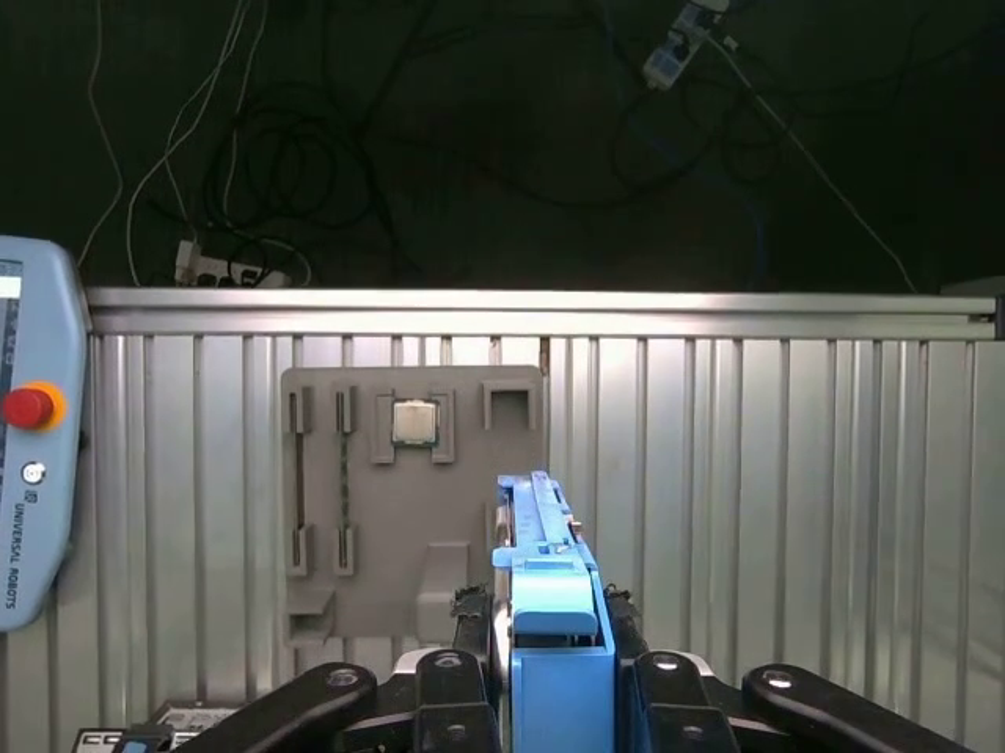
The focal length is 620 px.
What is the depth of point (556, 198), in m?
1.309
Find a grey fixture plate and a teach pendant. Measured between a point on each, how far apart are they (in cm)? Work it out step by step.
Grey fixture plate: pixel (363, 516), depth ≈ 49.1 cm
Teach pendant: pixel (33, 457), depth ≈ 45.6 cm
Gap across the image ≈ 24.3 cm
Depth gap = 49.1 − 45.6 = 3.5 cm
Total distance = √(gap across the image² + depth gap²) = √(24.3² + 3.5²) = 24.6 cm
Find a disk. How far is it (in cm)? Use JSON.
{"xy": [544, 542], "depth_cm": 16.7}
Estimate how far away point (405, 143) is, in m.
1.296
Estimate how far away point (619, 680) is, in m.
0.125
